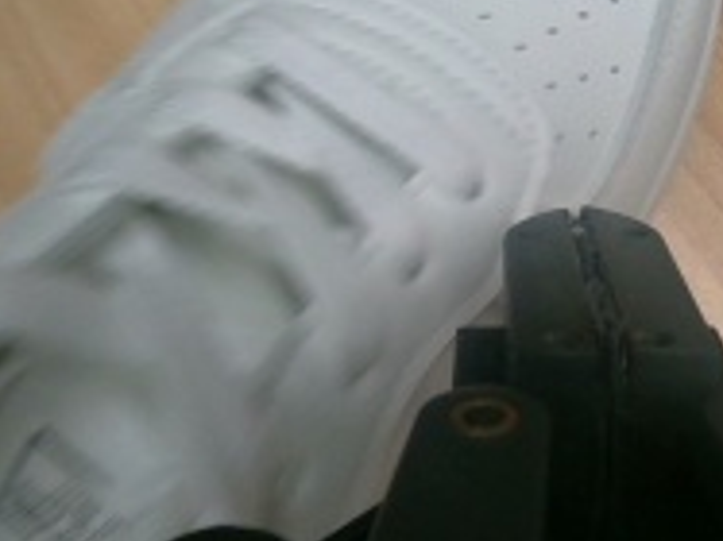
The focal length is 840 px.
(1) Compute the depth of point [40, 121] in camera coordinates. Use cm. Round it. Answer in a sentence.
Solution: The camera is separated from point [40, 121] by 21 cm.
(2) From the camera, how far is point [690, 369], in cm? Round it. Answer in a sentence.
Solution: Point [690, 369] has a depth from the camera of 8 cm.
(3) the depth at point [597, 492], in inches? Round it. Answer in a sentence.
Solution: From the lens, point [597, 492] is about 3 in away.
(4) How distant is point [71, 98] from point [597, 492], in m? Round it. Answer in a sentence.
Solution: The actual distance between point [597, 492] and point [71, 98] is close to 0.17 m.
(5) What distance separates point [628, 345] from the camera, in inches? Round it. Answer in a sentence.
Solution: The estimated depth of point [628, 345] from the camera is 3 in.
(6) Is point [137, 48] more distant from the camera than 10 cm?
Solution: Yes.
